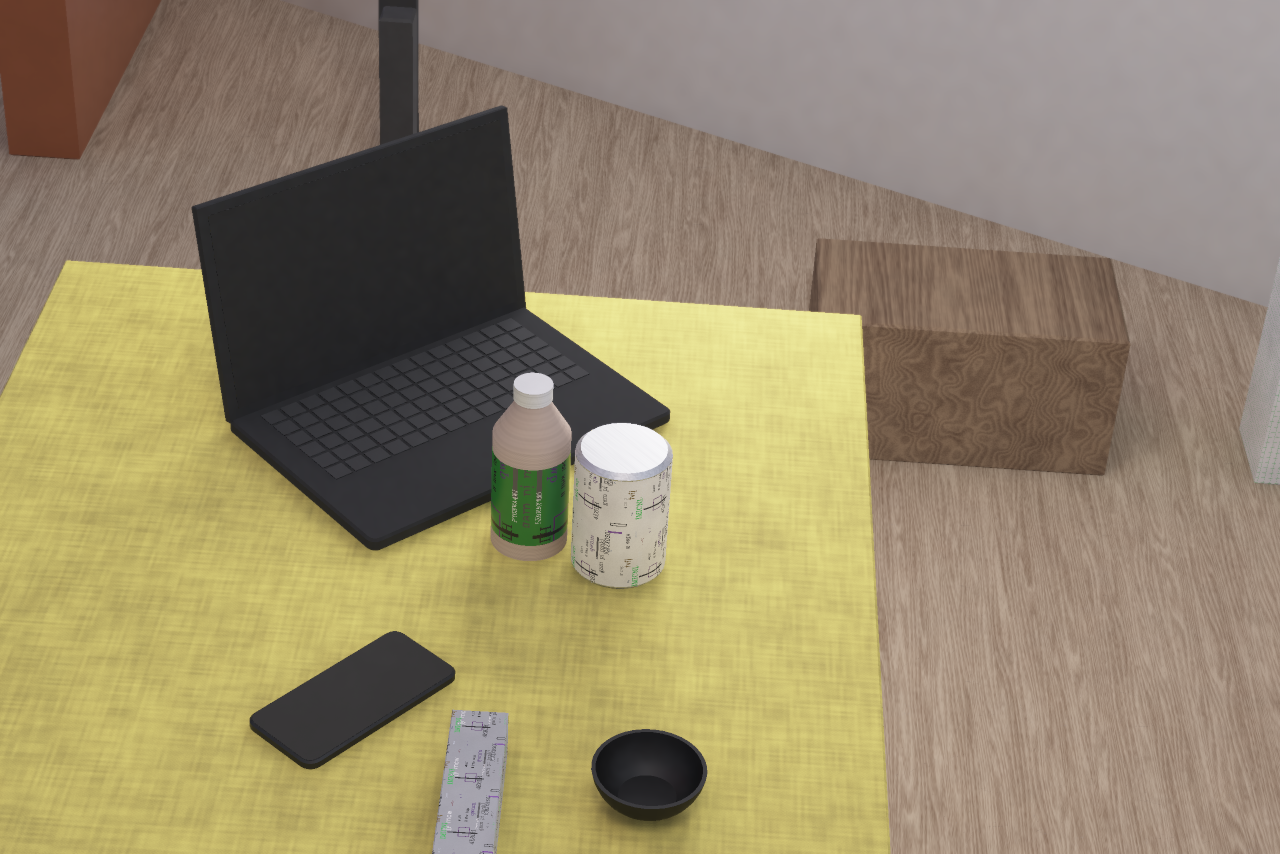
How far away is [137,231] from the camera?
4004 mm

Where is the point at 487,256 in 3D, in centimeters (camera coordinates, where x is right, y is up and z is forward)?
(-13.4, 15.0, 209.7)

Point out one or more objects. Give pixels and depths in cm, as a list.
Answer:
- bottle (530, 473): 181.0 cm
- bowl (648, 773): 166.0 cm

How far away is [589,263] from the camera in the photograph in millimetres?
3993

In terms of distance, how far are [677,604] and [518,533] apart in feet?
0.445

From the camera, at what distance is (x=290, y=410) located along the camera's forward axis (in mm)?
1989

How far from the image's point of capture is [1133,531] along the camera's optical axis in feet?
11.312

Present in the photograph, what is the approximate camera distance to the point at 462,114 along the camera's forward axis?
4.413 metres

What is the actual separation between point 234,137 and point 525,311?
228.5 cm

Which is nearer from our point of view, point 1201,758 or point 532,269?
point 1201,758

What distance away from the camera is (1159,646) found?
323.4 cm

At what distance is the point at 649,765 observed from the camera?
1.662 meters

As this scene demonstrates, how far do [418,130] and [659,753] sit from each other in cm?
278.5

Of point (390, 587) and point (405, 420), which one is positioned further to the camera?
point (405, 420)

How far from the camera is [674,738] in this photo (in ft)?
5.431

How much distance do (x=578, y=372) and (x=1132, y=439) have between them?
1780 millimetres

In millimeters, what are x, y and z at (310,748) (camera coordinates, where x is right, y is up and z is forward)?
(-230, -224, 1658)

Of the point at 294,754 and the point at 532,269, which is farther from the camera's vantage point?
the point at 532,269
